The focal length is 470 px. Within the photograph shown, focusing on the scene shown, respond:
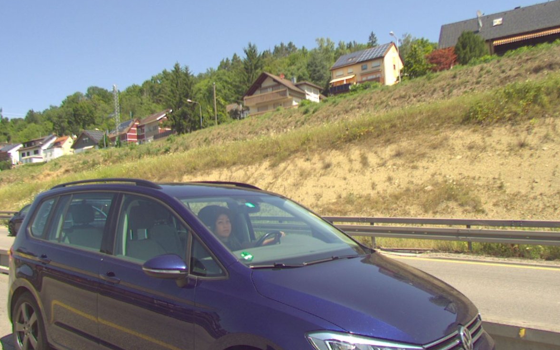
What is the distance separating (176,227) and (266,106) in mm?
72064

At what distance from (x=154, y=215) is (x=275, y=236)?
130 cm

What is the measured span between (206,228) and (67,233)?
1749 mm

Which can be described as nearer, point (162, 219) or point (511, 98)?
point (162, 219)

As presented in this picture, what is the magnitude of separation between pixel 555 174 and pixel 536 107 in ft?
16.2

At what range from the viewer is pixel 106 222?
11.4ft

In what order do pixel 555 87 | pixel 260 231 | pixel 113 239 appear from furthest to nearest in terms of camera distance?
pixel 555 87, pixel 113 239, pixel 260 231

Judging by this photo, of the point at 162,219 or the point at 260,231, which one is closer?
the point at 260,231

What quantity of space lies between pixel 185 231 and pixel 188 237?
1.66ft

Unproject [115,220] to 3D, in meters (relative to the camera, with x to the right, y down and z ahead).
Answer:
(-1.21, 0.33, 3.38)

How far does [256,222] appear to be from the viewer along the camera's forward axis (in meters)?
4.53

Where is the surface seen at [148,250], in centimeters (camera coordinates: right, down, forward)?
(-163, 90, 572)

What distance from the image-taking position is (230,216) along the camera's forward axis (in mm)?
4627

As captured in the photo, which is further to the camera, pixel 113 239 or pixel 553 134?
pixel 553 134

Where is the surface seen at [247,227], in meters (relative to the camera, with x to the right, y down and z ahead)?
(-0.33, 0.49, 4.49)

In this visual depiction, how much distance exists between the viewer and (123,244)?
18.2ft

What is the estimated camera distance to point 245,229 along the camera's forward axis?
4.42 metres

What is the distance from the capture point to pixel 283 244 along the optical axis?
4291 millimetres

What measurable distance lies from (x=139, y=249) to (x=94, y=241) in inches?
50.6

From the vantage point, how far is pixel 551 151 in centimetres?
1735

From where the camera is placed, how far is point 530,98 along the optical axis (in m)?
20.6

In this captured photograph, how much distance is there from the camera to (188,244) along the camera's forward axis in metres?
4.69

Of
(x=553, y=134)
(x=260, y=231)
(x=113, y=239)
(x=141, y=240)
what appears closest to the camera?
(x=260, y=231)
